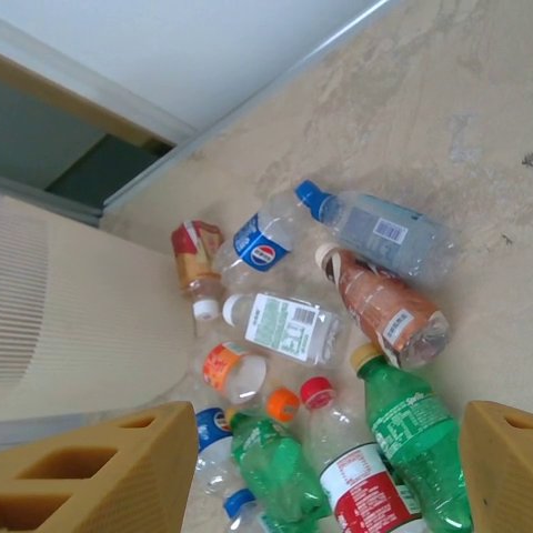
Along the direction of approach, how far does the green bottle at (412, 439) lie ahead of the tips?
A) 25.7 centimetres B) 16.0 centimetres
B) 16.0 centimetres

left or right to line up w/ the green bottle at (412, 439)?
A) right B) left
A) right

